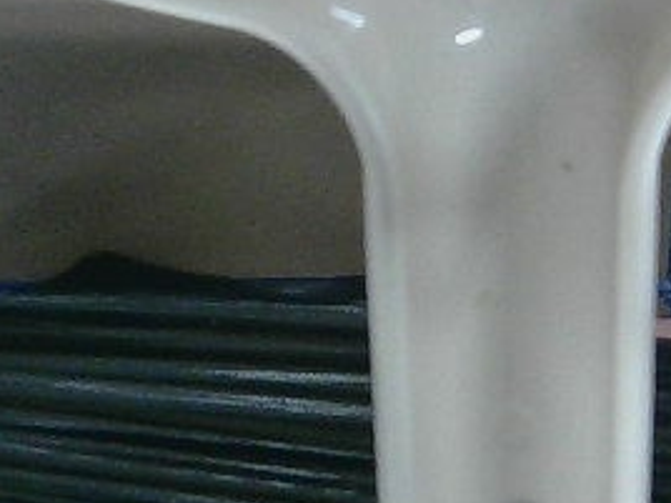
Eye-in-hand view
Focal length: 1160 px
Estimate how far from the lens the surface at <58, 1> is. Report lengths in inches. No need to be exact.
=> 9 in
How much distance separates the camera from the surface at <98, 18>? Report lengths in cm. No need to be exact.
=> 23 cm
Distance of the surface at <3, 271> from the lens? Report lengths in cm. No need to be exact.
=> 28 cm
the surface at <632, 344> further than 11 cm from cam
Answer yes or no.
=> yes
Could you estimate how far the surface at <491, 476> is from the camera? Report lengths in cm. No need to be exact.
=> 15 cm
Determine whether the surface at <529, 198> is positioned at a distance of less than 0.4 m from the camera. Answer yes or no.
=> yes
